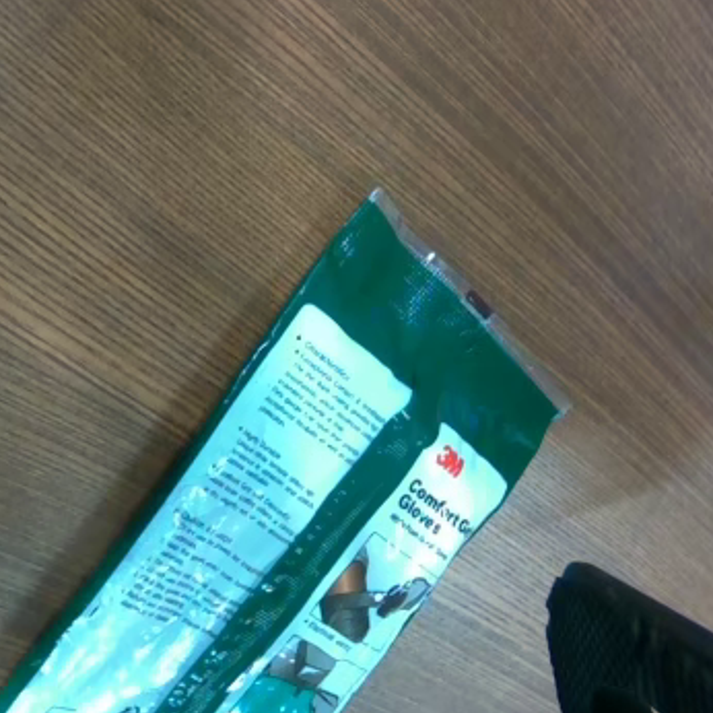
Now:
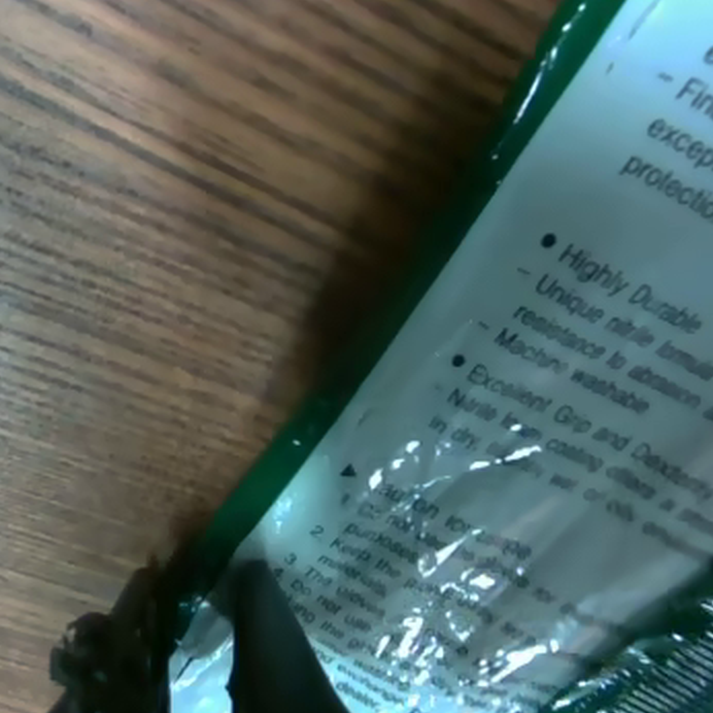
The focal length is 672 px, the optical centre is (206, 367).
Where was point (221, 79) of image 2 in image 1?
[130, 367]
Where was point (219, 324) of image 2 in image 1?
[117, 449]
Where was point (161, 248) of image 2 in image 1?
[100, 420]
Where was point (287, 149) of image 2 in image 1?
[149, 390]
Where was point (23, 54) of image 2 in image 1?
[66, 352]
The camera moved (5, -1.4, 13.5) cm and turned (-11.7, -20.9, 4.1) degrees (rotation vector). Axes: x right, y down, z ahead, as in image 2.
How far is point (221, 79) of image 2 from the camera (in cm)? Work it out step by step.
Same point in image 1: (130, 367)
Lens distortion: small
Corrected for the turn = (130, 367) rotated by (11.7, 20.9, -4.1) degrees = (376, 221)
Parallax in x = 376 - 221 = 155 px
Pixels from centre = 376 - 206 = 170 px
Depth = (focal length * move right - pixels from centre * move ahead) / parallax = (672 * 5 - 170 * 13.5) / 155 = (3360 - 2295) / 155 = 1065 / 155 = 6.9 cm
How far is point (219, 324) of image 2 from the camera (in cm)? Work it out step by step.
Same point in image 1: (117, 449)
Lens distortion: small
Corrected for the turn = (117, 449) rotated by (11.7, 20.9, -4.1) degrees = (367, 307)
Parallax in x = 367 - 219 = 148 px
Pixels from centre = 367 - 206 = 161 px
Depth = (focal length * move right - pixels from centre * move ahead) / parallax = (672 * 5 - 161 * 13.5) / 148 = (3360 - 2173.5) / 148 = 1186.5 / 148 = 8.0 cm
